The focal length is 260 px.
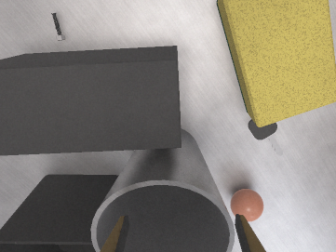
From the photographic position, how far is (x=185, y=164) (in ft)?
0.527

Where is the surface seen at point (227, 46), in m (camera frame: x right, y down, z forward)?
(0.048, -0.063, 0.213)

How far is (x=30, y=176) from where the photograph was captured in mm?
265

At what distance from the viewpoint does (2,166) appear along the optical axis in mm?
261

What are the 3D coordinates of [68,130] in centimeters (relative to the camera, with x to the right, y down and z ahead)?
(-6.1, 0.3, 16.3)

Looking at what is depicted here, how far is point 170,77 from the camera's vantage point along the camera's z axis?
0.149 meters

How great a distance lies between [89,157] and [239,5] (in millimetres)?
182

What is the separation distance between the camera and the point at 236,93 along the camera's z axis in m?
0.226

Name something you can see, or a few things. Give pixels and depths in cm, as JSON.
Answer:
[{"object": "cup", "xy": [167, 217], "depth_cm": 21.5}, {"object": "box", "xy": [77, 100], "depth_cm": 15.6}, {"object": "bolt", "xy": [58, 29], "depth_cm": 20.9}, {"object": "key", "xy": [265, 134], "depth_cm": 23.6}, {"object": "sponge", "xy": [282, 43], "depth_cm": 17.6}, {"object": "ball", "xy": [247, 204], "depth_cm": 23.6}]

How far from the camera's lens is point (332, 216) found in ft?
0.893

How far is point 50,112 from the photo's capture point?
0.159 meters

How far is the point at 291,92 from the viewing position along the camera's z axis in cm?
18.8
